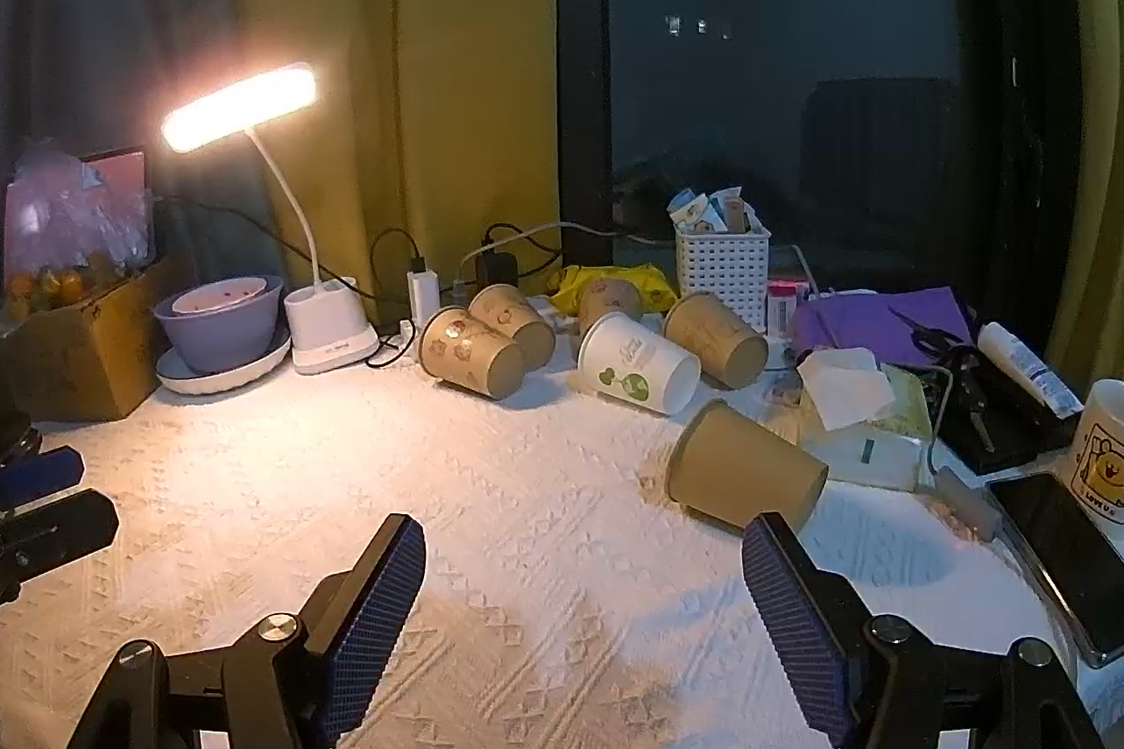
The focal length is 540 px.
Towing the plain brown paper cup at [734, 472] and the desk lamp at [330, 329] away from the lens together, is the desk lamp the trailing one?
A) no
B) yes
=> A) no
The plate at [175, 373] would linger in the frame longest under a pan in which direction, left or right?
A) right
B) left
=> B) left
If motion from the desk lamp's position to the plain brown paper cup's position continued one more equal step, would it end up to the right or left of the plain brown paper cup?
A) right
B) left
=> A) right
Someone faces the lens and wants the desk lamp. Starting from the plain brown paper cup, which way should they reach, their right or left?
A) left
B) right
=> B) right
A time-of-flight sensor at the camera times light round trips. Which gives the longer round trip: the plain brown paper cup or the desk lamp?
A) the plain brown paper cup
B) the desk lamp
=> B) the desk lamp
If the picture were mirrored top-to-bottom, would the desk lamp then sit nearer the bottom edge than the plain brown paper cup?
A) no
B) yes
=> B) yes
